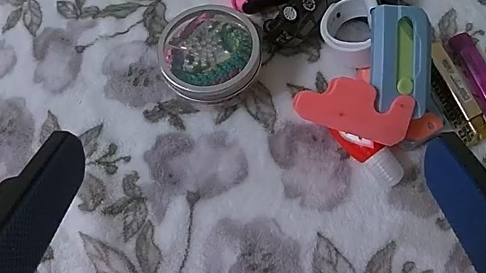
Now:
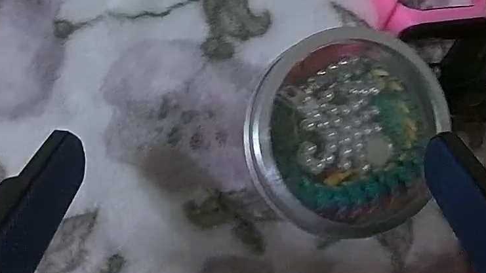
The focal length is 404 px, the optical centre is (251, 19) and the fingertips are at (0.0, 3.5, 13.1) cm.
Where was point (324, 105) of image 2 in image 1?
[193, 43]
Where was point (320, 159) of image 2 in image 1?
[191, 64]
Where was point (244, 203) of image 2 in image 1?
[173, 106]
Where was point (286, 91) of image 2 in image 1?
[176, 42]
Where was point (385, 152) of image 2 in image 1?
[224, 55]
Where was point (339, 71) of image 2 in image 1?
[200, 28]
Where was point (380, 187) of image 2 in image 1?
[222, 70]
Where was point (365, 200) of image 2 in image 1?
[215, 76]
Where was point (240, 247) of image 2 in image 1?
[173, 128]
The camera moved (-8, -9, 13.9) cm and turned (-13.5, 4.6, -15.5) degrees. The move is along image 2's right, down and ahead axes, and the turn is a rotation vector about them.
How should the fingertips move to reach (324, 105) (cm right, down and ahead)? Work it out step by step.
In image 1: (193, 43)
Lens distortion: small
Without the rotation = (193, 43) rotated by (13.5, -4.6, 15.5) degrees = (167, -74)
Parallax in y = -74 - 105 = -179 px
Pixels from centre = -74 - 19 = -93 px
Depth = (focal length × move down - pixels from centre × move ahead) / parallax = (404 × (-9) - (-93) × 13.9) / (-179) = (-3636 - (-1292.7)) / (-179) = -2343.3 / (-179) = 13.1 cm
Right of the camera = (x - centre x) × depth / focal length = (324 - 251) × 13.1 / 404 = 2.4 cm
Down from the camera = (y - centre y) × depth / focal length = (105 - 19) × 13.1 / 404 = 2.8 cm
From the fingertips = (right, down, depth) - fingertips = (2.4, 2.8, 13.1) - (0.0, 3.5, 13.1) = (2.4, -0.7, 0.0) cm
Between the fingers? maybe
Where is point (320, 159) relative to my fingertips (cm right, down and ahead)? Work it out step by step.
In image 1: (191, 64)
Lens distortion: small
Without the rotation = (191, 64) rotated by (13.5, -4.6, 15.5) degrees = (160, -53)
Parallax in y = -53 - 159 = -212 px
Pixels from centre = -53 - 19 = -72 px
Depth = (focal length × move down - pixels from centre × move ahead) / parallax = (404 × (-9) - (-72) × 13.9) / (-212) = (-3636 - (-1000.8)) / (-212) = -2635.2 / (-212) = 12.4 cm
Right of the camera ≈ 2.2 cm
Down from the camera ≈ 4.6 cm
From the fingertips = (right, down, depth) - fingertips = (2.2, 4.6, 12.4) - (0.0, 3.5, 13.1) = (2.2, 1.1, -0.7) cm
Between the fingers? maybe
